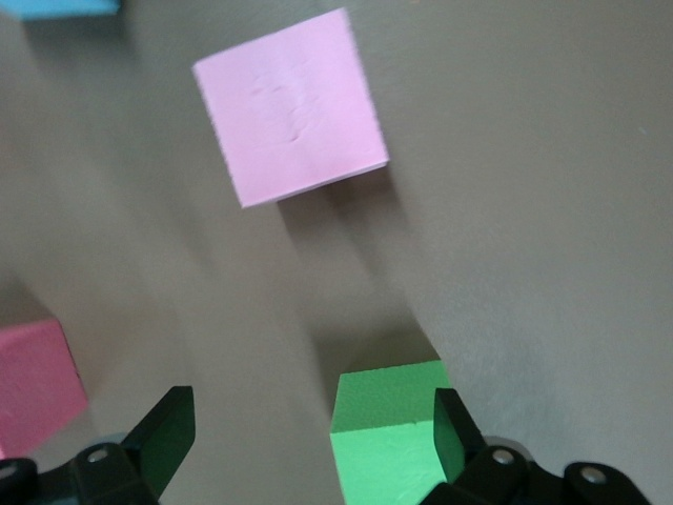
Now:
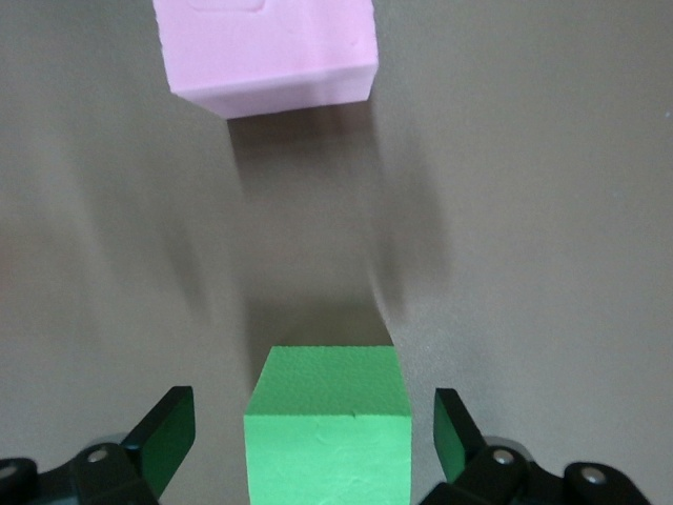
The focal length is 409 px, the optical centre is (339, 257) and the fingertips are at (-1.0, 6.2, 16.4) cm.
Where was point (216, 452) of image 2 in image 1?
[309, 466]
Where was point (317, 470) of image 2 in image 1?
[393, 470]
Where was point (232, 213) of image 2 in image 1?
[292, 272]
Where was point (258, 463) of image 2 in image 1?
[347, 470]
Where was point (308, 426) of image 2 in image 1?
[381, 435]
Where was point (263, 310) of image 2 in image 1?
[328, 345]
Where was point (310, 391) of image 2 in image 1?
[378, 408]
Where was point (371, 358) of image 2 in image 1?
[423, 373]
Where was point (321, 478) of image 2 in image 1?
[398, 475]
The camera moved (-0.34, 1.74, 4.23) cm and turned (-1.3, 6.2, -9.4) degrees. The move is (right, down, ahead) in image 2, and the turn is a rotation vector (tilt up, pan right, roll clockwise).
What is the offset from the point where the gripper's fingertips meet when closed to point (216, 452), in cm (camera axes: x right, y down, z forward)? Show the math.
Match in image 1: (309, 466)
Lens distortion: small
Without the rotation = (309, 466) rotated by (1.3, -6.2, 9.4) degrees = (231, 447)
Shift in x = 231 - 216 = 15 px
Pixels from centre = 231 - 339 = -108 px
Depth = (focal length * move right - pixels from centre * move ahead) / shift = (409 * (-0.34) - (-108) * 4.23) / 15 = (-139.06 - (-456.84)) / 15 = 317.78 / 15 = 21.2 cm
Right of the camera ~ -6.5 cm
Down from the camera ~ 10.3 cm
Offset = (right, down, depth) - fingertips = (-6.5, 10.3, 21.2) - (-1.0, 6.2, 16.4) = (-5.5, 4.1, 4.8) cm
Between the fingers? no
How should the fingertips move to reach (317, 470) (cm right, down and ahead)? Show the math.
Match in image 1: (393, 470)
Lens distortion: small
Without the rotation = (393, 470) rotated by (1.3, -6.2, 9.4) degrees = (314, 460)
Shift in y = 460 - 470 = -10 px
Pixels from centre = 460 - 257 = 203 px
Depth = (focal length * move down - pixels from centre * move ahead) / shift = (409 * 1.74 - 203 * 4.23) / (-10) = (711.66 - 858.69) / (-10) = -147.03 / (-10) = 14.7 cm
Right of the camera = (x - centre x) * depth / focal length = (317 - 339) * 14.7 / 409 = -0.8 cm
Down from the camera = (y - centre y) * depth / focal length = (470 - 257) * 14.7 / 409 = 7.7 cm
Offset = (right, down, depth) - fingertips = (-0.8, 7.7, 14.7) - (-1.0, 6.2, 16.4) = (0.2, 1.5, -1.7) cm
Between the fingers? maybe
